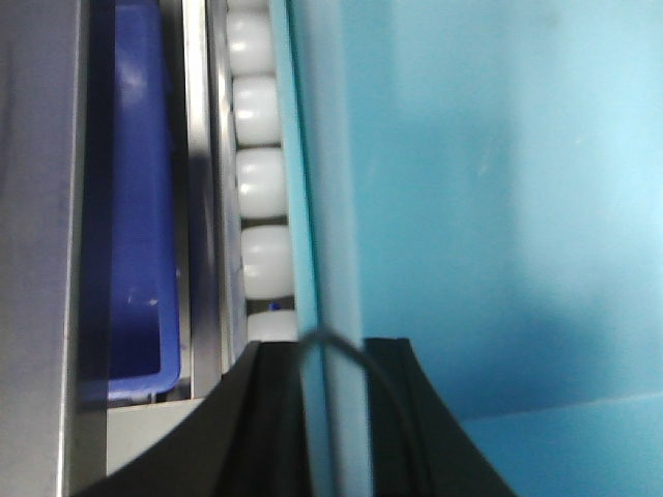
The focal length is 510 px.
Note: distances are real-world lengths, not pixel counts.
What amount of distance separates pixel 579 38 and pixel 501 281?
0.103 metres

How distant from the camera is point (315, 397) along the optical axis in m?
0.089

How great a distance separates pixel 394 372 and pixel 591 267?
14.9cm

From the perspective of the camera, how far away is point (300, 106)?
0.385 ft

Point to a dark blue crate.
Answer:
[140, 206]

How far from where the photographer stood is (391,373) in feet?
0.311

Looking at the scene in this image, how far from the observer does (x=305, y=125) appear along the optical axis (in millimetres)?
115

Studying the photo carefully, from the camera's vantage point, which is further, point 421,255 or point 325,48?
point 421,255

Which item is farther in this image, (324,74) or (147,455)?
(324,74)

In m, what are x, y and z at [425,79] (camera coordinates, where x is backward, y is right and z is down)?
(-0.210, 0.043, -0.060)

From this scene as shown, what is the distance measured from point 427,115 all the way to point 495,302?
8.1 cm

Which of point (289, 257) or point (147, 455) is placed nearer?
point (147, 455)

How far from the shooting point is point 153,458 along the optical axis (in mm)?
71

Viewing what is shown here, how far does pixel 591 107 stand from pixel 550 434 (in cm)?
13.2

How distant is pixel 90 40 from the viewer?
0.223m

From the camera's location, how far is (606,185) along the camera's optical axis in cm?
20.9

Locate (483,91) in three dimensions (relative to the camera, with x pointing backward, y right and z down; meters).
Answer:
(-0.209, 0.066, -0.054)

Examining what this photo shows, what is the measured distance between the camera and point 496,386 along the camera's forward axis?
0.207 m
